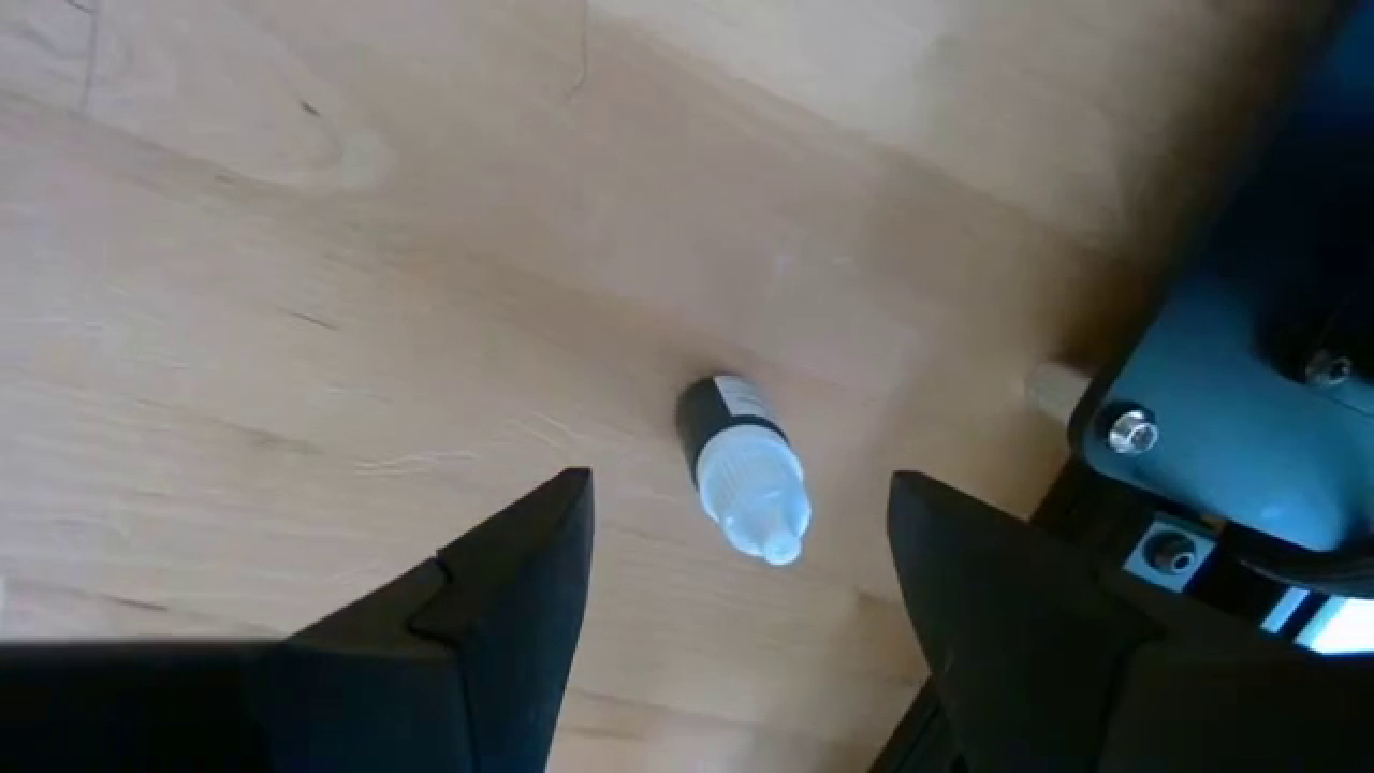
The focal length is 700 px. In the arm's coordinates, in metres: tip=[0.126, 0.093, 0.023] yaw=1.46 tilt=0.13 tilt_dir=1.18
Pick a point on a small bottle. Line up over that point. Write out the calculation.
Small bottle: pixel (741, 467)
Spot straight below the gripper: (750, 495)
Offset right in the picture ≈ 0.000 m
Offset up in the picture ≈ 0.002 m
Picture right, in the arm's axes = (cos(yaw), sin(yaw)) = (cos(1.46), sin(1.46)) = (0.111, 0.994)
Picture up, in the arm's axes = (-sin(yaw), cos(yaw)) = (-0.994, 0.111)
Move = offset right × picture right + offset up × picture up = 0.000 × (0.111, 0.994) + 0.002 × (-0.994, 0.111) = (-0.002, 0.000) m
Target = tip + move = (0.126, 0.093) + (-0.002, 0.000) = (0.124, 0.093) m
Length of the move = √((-0.002)² + 0.000²) = 0.002 m
Lined up to begin with (within 0.02 m)? 0.002 < 0.02, so yes
